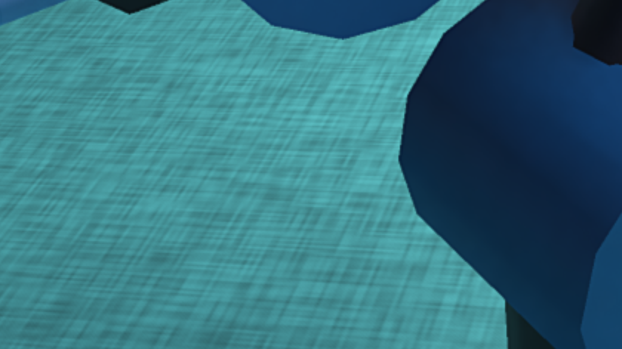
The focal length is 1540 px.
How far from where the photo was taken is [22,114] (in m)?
0.935

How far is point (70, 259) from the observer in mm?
784

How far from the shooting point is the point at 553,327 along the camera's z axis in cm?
43.7

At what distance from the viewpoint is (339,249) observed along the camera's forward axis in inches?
30.09

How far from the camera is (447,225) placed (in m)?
0.488
